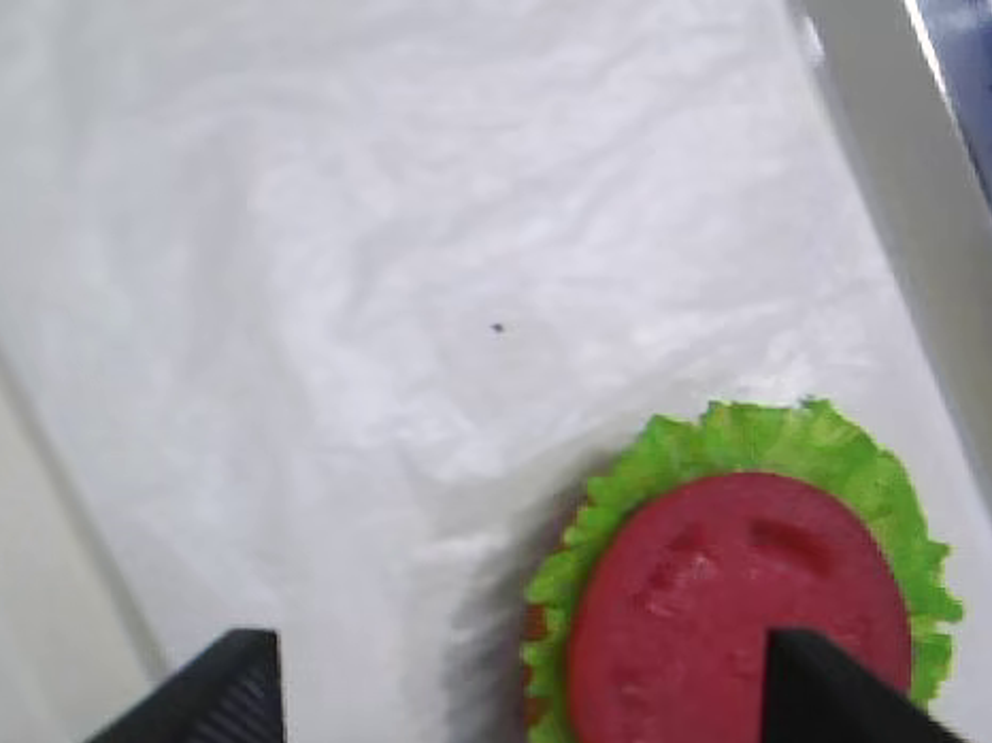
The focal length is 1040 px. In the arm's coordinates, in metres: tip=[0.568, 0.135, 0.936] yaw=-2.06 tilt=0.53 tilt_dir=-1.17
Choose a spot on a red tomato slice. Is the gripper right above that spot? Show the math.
Red tomato slice: at (733, 639)
Going straight down, the gripper lands at: (341, 609)
Gap right in the image ≈ 0.080 m
Gap up in the image ≈ -0.007 m
Image right, in the arm's axes = (cos(yaw), sin(yaw)) = (cos(-2.06), sin(-2.06)) = (-0.470, -0.883)
Image up, in the arm's axes = (-sin(yaw), cos(yaw)) = (0.883, -0.470)
Move = gap right × image right + gap up × image up = 0.080 × (-0.470, -0.883) + (-0.007) × (0.883, -0.470) = (-0.044, -0.067) m
Goal = tip + move = (0.568, 0.135) + (-0.044, -0.067) = (0.524, 0.068) m
Distance to move = √((-0.044)² + (-0.067)²) = 0.080 m
Lined up (within 0.02 m)? 0.080 ≥ 0.02, so no
